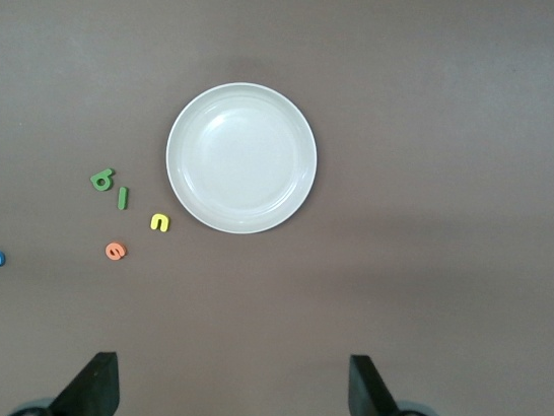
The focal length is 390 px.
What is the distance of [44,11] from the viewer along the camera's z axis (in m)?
0.499

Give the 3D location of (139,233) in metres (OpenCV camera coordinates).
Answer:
(-0.199, 0.038, 0.561)

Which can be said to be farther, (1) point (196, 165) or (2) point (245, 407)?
(2) point (245, 407)

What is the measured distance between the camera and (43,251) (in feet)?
1.837

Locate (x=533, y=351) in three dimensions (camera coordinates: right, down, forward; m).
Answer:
(0.401, 0.225, 0.617)

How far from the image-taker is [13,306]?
0.575m

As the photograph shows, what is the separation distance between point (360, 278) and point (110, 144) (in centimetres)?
40.6

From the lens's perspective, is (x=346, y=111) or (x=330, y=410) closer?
(x=346, y=111)

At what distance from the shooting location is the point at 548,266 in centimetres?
59.3

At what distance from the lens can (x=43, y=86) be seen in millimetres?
516

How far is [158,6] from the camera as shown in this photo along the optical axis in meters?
0.504

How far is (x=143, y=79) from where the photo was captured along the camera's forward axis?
1.706 ft

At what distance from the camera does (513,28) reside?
1.730ft

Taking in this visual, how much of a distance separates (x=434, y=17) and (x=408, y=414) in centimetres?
54.0

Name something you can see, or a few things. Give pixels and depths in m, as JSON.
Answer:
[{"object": "beige plate", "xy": [240, 157], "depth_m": 0.542}]

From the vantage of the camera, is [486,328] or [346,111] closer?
[346,111]

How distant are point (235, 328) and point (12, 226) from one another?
359 millimetres

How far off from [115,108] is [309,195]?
0.957ft
